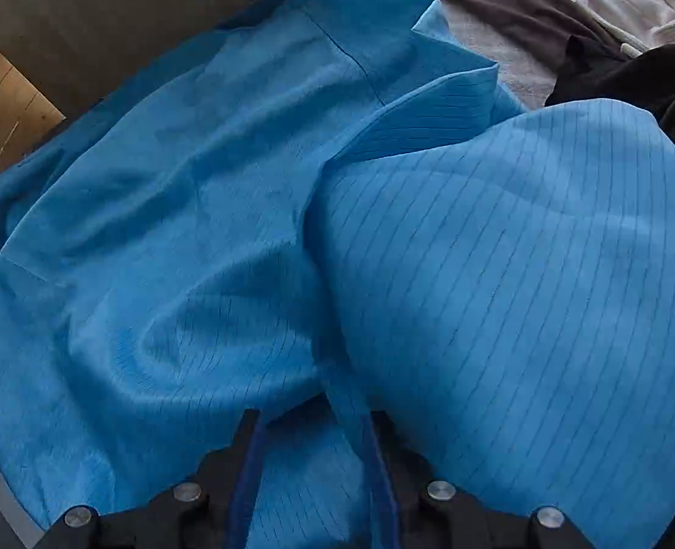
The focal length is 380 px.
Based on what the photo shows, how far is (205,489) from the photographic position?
7.4 cm

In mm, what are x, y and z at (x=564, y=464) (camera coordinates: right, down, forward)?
(62, 48, 76)

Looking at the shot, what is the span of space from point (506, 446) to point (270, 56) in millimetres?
325

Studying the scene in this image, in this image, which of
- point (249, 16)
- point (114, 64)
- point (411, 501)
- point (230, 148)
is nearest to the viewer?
point (411, 501)

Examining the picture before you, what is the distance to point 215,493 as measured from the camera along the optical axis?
0.074 meters

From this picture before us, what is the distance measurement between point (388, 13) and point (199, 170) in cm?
20.4

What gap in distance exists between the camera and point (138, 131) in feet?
0.999

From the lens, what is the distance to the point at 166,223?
0.275 meters

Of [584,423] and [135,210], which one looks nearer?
[584,423]

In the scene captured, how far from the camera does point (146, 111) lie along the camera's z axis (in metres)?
0.310

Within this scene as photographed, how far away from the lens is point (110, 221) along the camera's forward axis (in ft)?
0.932

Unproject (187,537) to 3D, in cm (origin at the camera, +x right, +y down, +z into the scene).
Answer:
(-3.1, 5.3, 5.9)

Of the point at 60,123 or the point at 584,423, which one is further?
the point at 60,123

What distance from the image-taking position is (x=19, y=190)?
38.7 cm

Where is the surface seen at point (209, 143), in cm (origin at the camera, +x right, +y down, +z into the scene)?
(-9.8, -10.5, 27.0)

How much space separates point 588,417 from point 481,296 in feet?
0.150

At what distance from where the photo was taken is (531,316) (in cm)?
9.2

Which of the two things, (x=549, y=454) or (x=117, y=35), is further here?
(x=117, y=35)

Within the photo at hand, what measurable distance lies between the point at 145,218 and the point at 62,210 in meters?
0.114

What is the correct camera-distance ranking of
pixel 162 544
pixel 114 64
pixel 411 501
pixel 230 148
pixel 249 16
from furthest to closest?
pixel 114 64 > pixel 249 16 > pixel 230 148 > pixel 411 501 > pixel 162 544

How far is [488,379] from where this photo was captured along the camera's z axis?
0.294ft

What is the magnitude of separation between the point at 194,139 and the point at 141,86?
18.5cm

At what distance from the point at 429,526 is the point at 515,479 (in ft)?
0.102
